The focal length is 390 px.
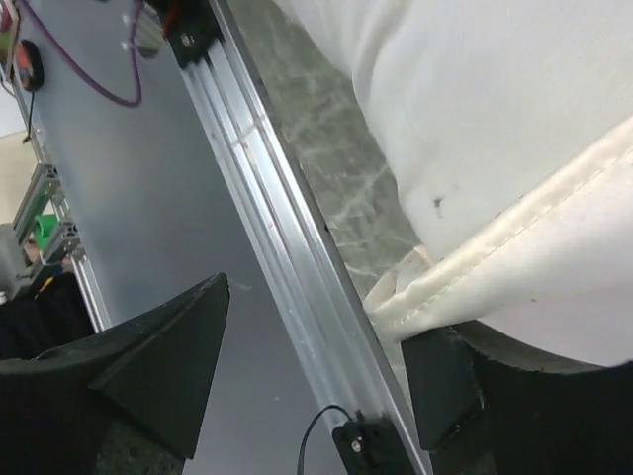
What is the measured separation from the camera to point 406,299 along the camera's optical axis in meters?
0.106

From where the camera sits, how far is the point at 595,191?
0.087 meters

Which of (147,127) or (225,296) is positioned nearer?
(225,296)

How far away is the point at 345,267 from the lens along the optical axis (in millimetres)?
347

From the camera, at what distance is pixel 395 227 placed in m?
0.311

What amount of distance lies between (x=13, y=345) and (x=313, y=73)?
2.981 ft

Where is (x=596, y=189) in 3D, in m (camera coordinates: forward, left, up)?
(0.087, -0.061, 0.010)

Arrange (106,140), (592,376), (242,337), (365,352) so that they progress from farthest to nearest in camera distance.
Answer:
(106,140)
(242,337)
(365,352)
(592,376)

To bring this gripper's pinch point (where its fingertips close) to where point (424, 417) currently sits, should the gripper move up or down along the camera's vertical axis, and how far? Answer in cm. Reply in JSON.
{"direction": "down", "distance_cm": 3.1}

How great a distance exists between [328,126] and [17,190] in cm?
121.9

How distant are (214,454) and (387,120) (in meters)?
0.535

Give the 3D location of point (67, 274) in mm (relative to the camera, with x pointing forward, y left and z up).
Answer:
(862, 575, -88)

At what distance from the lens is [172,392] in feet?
0.316

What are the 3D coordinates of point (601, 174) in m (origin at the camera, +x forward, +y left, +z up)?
(0.087, -0.062, 0.014)

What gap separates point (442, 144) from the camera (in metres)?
0.135

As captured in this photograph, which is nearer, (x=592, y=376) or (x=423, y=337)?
(x=592, y=376)

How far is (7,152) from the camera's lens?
3.821ft

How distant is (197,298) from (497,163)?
9.9cm

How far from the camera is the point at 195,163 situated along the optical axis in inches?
18.07

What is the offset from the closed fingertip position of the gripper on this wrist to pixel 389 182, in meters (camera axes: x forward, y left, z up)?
(0.160, -0.057, 0.060)

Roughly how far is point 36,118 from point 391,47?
86.3 centimetres

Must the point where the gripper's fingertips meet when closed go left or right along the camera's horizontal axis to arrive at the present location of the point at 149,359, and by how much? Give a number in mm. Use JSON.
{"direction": "left", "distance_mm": 33}

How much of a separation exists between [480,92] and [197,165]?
393 mm

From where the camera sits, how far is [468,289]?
0.096m

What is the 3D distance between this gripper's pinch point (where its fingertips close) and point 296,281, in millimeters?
238

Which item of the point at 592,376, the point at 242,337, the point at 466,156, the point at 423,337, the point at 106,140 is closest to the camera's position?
the point at 592,376

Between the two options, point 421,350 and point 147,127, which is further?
point 147,127
